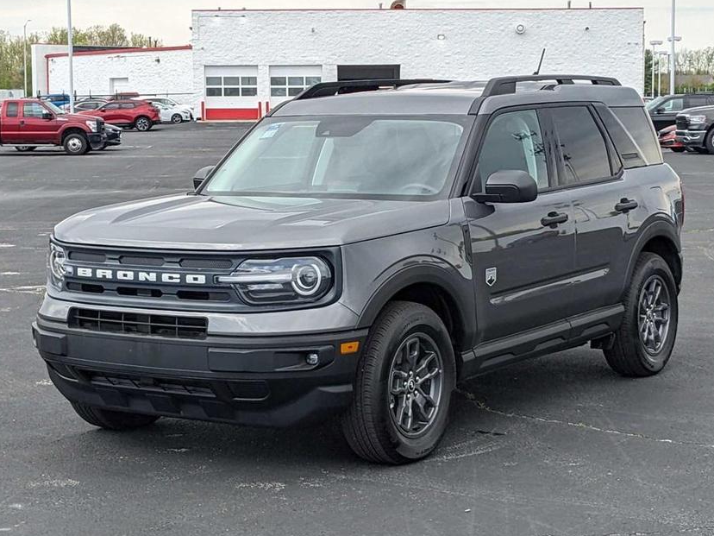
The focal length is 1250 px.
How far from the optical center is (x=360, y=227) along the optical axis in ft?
18.6

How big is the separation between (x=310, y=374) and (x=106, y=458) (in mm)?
1301

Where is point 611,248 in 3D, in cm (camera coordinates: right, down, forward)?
(153, -12, 747)

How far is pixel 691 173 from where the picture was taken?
2803 centimetres

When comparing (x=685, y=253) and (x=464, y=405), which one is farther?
(x=685, y=253)

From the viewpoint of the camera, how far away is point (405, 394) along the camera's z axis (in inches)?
232

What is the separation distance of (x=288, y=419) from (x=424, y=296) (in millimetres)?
1071

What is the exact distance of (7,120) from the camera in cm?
3774

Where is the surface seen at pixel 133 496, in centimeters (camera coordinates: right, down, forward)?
(-98, 100, 544)

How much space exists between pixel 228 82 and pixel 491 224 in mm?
72260

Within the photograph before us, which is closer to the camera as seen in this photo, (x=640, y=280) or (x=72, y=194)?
(x=640, y=280)

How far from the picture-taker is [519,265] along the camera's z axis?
6.63 m

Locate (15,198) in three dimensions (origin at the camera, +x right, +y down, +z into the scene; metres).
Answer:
(-6.24, -1.26, 22.82)

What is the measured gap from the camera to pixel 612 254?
7.49 metres

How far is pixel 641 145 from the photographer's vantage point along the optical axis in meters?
8.17

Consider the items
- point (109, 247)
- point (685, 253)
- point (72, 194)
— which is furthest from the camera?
point (72, 194)

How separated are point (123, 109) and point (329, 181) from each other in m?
56.9

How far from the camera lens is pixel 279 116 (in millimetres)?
7434

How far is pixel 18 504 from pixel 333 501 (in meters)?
1.35

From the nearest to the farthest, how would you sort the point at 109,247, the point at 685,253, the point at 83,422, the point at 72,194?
1. the point at 109,247
2. the point at 83,422
3. the point at 685,253
4. the point at 72,194

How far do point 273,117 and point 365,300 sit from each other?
7.41 feet

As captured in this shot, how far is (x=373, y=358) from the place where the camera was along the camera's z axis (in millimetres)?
5607
